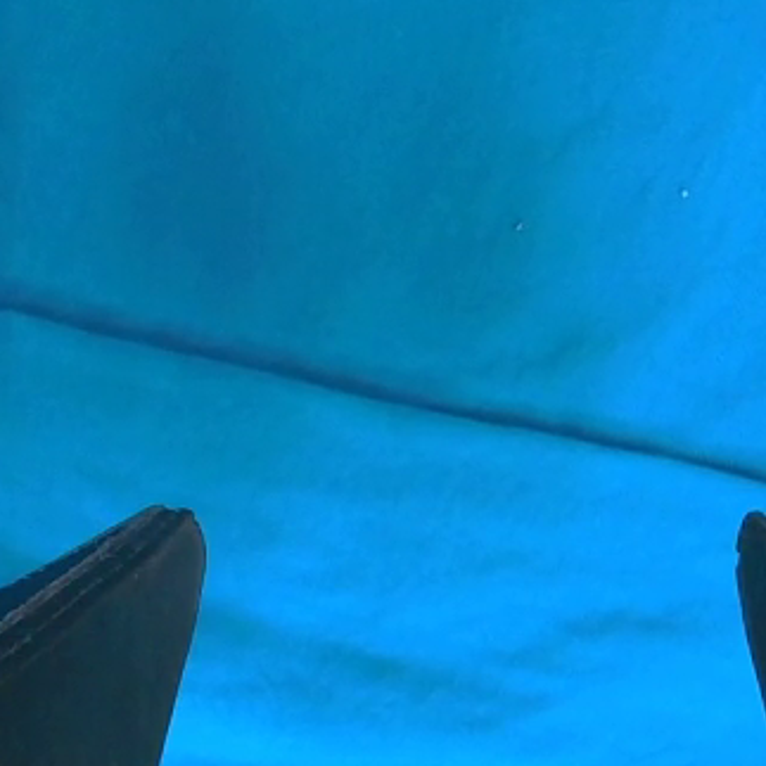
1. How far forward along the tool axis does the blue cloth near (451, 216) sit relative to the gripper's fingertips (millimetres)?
65mm
